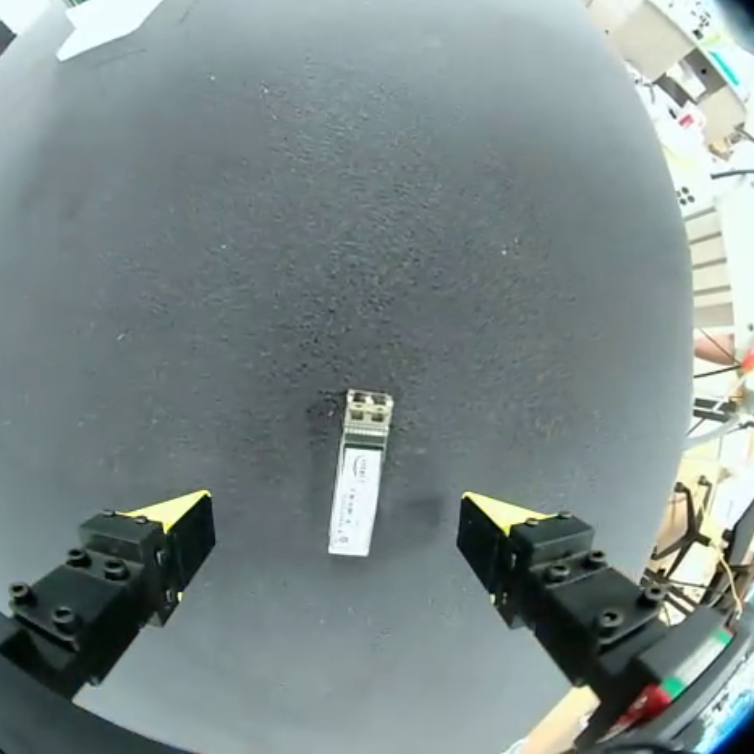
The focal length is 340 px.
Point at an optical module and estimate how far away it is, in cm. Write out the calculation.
Pixel: (355, 492)
Edge pixels: (337, 471), (381, 477)
Size in the image = sqrt((381 - 337)**2 + (477 - 471)**2) = 44 px
Real size ~ 1.3 cm
Distance = focal length * real size / size in the image = 340 * 1.3 / 44 = 10.0 cm
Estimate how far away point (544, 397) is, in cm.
10.5
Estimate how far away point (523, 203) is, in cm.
10.5
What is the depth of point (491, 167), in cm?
10.5
